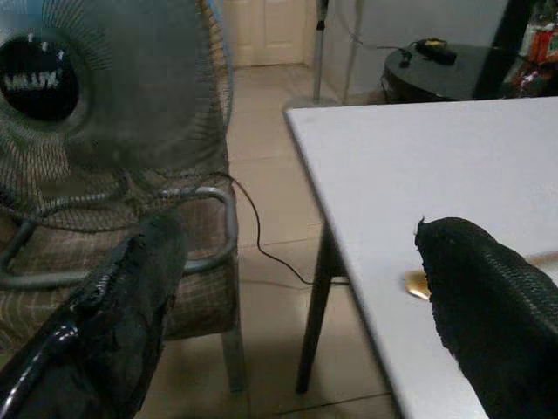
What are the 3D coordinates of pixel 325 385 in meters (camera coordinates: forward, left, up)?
(0.854, -0.113, -0.436)

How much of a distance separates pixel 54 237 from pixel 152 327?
67.5cm

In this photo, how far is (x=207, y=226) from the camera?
2.197ft

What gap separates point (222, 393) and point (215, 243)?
0.43 meters

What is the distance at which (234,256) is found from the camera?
2.097 ft

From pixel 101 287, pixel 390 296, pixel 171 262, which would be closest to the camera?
pixel 101 287

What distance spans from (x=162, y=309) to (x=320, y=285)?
20.47 inches

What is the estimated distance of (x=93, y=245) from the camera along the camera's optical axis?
61.4 cm

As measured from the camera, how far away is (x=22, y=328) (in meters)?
0.54

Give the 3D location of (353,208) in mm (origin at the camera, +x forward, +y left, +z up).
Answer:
(347, -73, -2)

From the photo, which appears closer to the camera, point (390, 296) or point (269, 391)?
point (390, 296)

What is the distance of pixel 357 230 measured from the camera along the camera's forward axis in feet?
1.05

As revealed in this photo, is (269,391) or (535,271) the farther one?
(269,391)

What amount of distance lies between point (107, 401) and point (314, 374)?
0.90 meters

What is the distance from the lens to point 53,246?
0.62 meters

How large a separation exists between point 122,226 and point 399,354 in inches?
21.35

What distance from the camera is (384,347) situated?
0.752 ft

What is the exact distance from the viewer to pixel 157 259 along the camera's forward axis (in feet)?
0.25

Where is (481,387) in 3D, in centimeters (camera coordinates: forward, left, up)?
(7.4, -4.3, -3.8)

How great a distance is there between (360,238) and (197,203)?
0.47 m

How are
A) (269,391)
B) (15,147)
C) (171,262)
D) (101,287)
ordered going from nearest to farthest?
(101,287) < (171,262) < (15,147) < (269,391)

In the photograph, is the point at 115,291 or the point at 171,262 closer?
the point at 115,291

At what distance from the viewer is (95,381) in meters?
0.06
